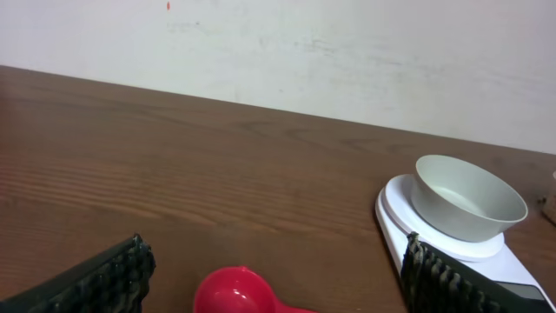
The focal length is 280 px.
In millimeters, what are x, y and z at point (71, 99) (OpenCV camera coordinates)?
(-366, -100, 490)

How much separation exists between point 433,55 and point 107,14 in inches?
25.09

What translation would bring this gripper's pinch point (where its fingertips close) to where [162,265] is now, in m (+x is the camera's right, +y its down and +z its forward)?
(-0.109, 0.068, 0.167)

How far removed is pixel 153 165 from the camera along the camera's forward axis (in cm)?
37.9

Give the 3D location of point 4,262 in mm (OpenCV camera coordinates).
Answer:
(-235, 90, 239)

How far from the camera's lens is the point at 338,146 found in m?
0.516

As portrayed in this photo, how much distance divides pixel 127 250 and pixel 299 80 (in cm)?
54.5

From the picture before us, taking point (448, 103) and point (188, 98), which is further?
point (448, 103)

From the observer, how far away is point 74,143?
1.279ft

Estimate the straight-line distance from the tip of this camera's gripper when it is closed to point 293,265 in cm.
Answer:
20.8

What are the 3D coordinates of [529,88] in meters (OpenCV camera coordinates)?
(0.542, -0.148, 0.608)

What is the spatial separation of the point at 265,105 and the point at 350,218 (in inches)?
13.50

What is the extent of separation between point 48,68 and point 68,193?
0.418 meters

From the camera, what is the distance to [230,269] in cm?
23.6

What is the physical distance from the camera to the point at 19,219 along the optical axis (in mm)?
275

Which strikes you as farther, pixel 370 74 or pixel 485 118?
pixel 485 118

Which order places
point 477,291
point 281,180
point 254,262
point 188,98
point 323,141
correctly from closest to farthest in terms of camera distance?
point 477,291 → point 254,262 → point 281,180 → point 323,141 → point 188,98

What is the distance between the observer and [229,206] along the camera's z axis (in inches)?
13.46

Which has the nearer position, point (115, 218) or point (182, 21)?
point (115, 218)

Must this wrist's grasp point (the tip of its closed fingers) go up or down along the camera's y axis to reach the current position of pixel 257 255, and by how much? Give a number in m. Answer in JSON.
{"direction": "down", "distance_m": 0.068}

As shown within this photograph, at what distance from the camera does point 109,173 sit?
35.2cm

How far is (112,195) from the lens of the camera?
323 millimetres

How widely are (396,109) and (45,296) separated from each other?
2.168 ft

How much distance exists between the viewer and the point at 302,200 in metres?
0.375

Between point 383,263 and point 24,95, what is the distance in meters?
0.613

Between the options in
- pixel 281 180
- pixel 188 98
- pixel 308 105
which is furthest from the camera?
pixel 308 105

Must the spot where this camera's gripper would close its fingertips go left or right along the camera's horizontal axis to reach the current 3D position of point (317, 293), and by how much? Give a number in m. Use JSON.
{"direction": "right", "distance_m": 0.036}
